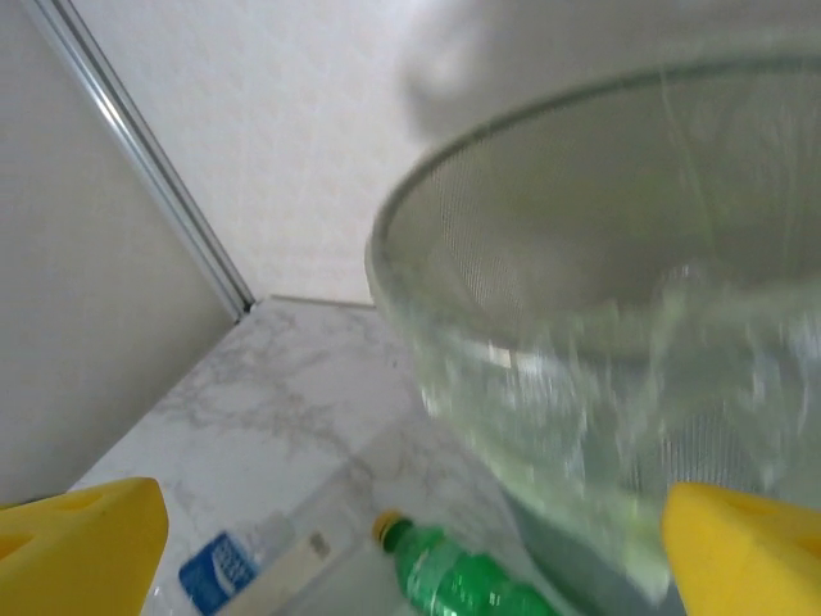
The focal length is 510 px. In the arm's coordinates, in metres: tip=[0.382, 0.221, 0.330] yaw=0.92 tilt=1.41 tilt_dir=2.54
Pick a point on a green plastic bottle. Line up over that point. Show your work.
Green plastic bottle: at (445, 580)
Spot straight below the gripper: below the image
Gap right in the image ≈ -0.056 m
Gap up in the image ≈ 0.120 m
Image right, in the arm's axes = (cos(yaw), sin(yaw)) = (cos(0.92), sin(0.92)) = (0.606, 0.796)
Image up, in the arm's axes = (-sin(yaw), cos(yaw)) = (-0.796, 0.606)
Move = gap right × image right + gap up × image up = -0.056 × (0.606, 0.796) + 0.120 × (-0.796, 0.606) = (-0.129, 0.028) m
New position = tip + move = (0.382, 0.221) + (-0.129, 0.028) = (0.253, 0.249) m
Distance to move = √((-0.129)² + 0.028²) = 0.132 m
Lined up already (within 0.02 m)? 0.132 ≥ 0.02, so no
